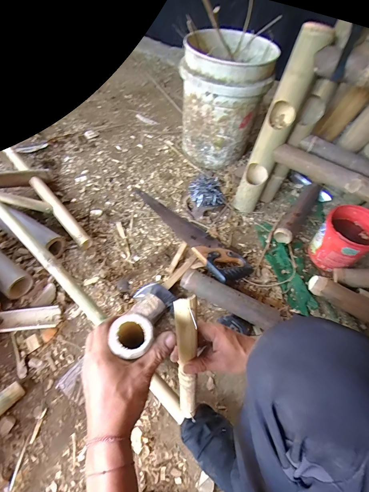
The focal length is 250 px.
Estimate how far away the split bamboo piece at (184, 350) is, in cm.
39.9
